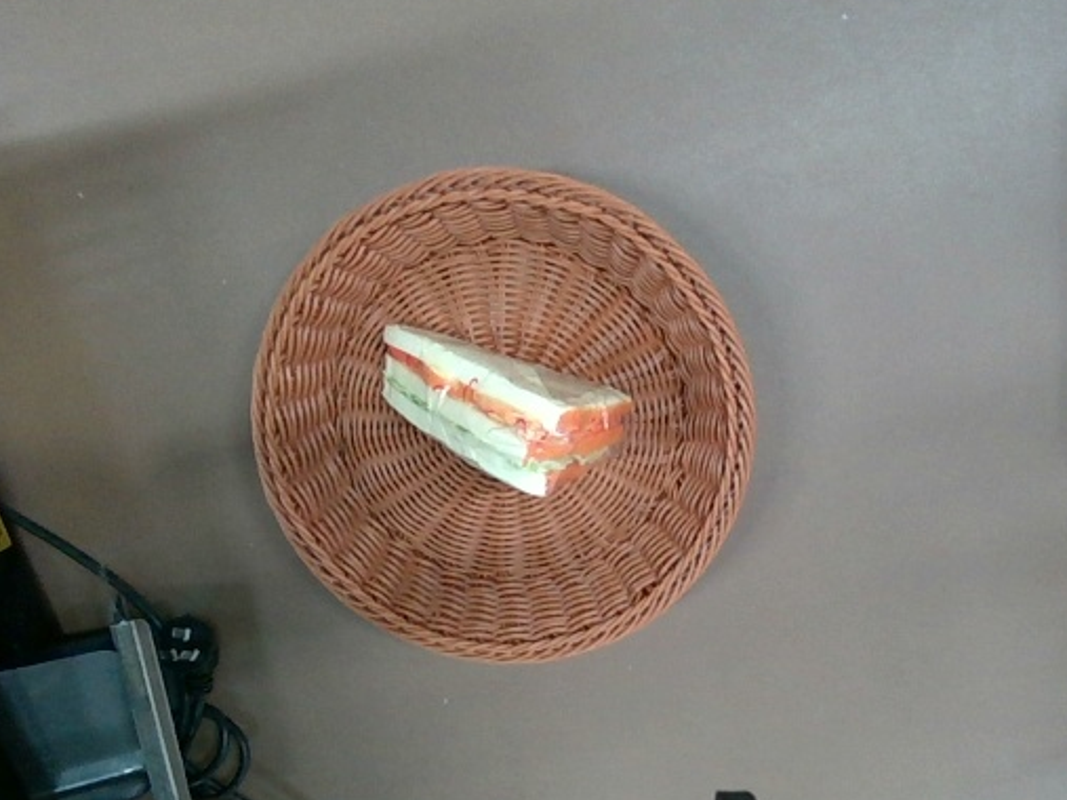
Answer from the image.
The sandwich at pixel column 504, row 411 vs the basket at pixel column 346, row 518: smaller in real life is the sandwich.
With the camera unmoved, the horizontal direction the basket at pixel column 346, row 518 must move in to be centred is right.
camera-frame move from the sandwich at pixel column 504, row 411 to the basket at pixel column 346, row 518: 11.0 cm left, 6.1 cm down and 8.3 cm forward
